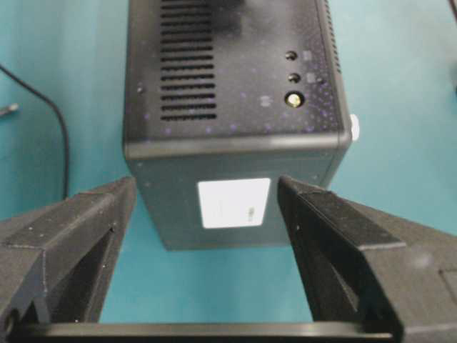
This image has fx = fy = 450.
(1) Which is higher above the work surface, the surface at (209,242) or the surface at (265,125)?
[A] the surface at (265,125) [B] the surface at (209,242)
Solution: [A] the surface at (265,125)
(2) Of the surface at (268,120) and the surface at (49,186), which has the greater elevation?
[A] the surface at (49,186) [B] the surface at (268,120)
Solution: [B] the surface at (268,120)
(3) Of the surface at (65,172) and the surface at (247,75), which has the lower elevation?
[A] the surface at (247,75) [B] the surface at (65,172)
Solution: [B] the surface at (65,172)
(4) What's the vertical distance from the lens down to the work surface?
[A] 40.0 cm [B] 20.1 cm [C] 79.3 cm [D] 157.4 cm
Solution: [A] 40.0 cm
